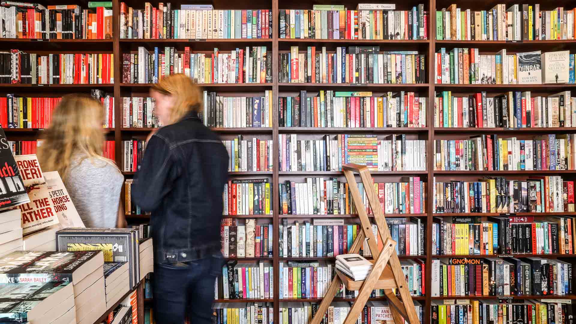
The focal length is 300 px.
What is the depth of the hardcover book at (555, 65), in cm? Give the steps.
Endpoints: (555, 51), (555, 83)
Real size ≈ 23.1 cm
Apparent size = 83 − 51 = 32 px
Distance from the camera = focal length × real size ÷ apparent size = 300 × 23.1 ÷ 32 = 216.6 cm
